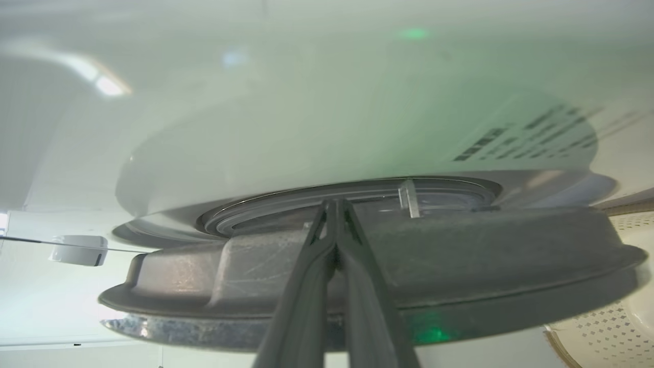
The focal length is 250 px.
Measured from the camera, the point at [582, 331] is 31.5 cm away.
